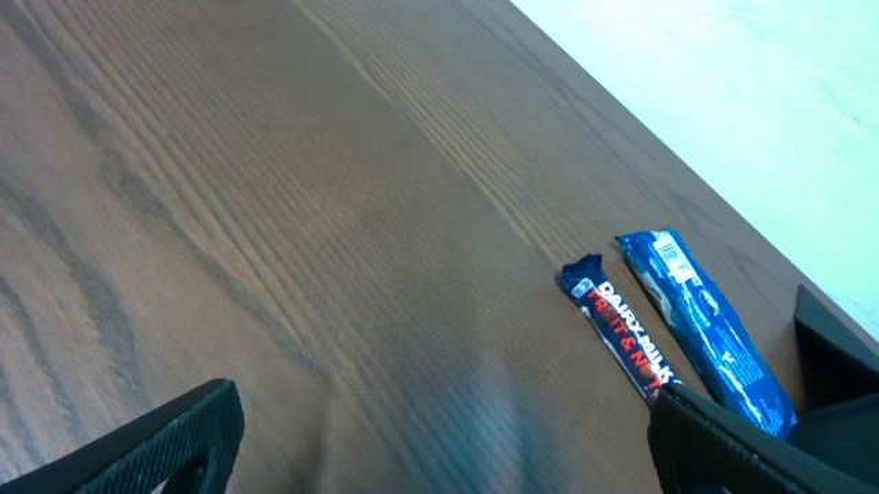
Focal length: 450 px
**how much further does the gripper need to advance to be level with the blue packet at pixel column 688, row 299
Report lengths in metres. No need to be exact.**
0.21m

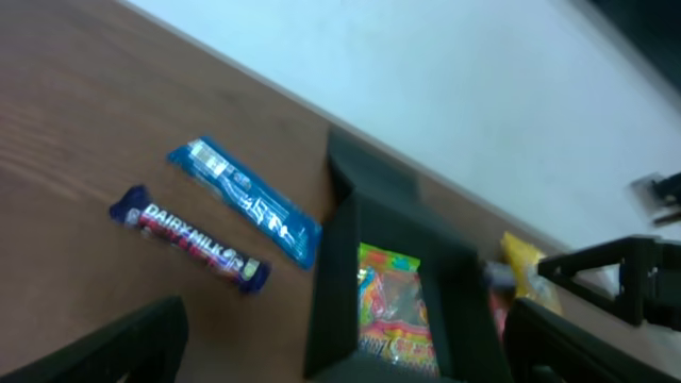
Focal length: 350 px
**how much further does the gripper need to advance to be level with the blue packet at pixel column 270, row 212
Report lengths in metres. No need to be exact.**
0.25m

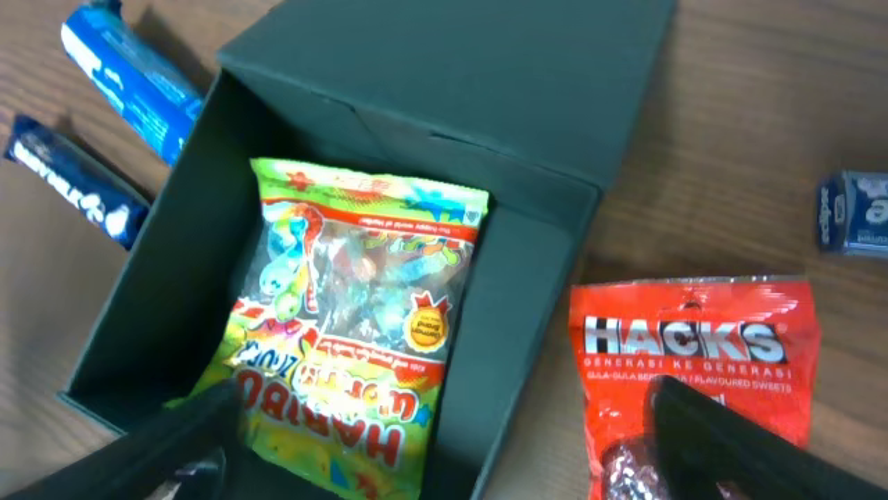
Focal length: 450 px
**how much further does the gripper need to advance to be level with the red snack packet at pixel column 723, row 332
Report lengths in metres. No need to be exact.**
0.11m

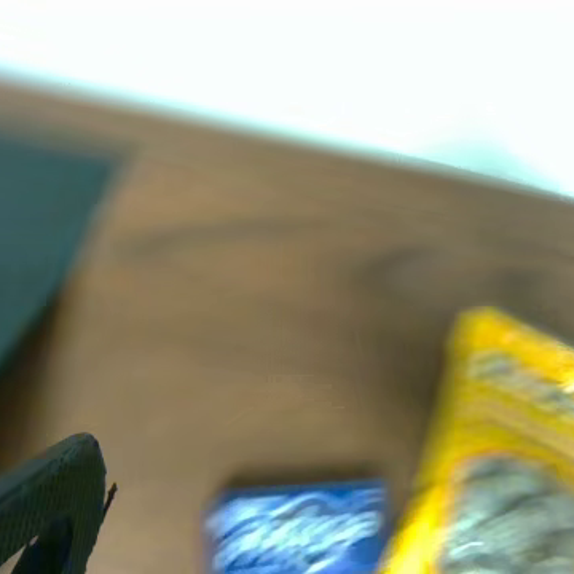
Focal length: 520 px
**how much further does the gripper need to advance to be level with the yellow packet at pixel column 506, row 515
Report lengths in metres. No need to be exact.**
0.10m

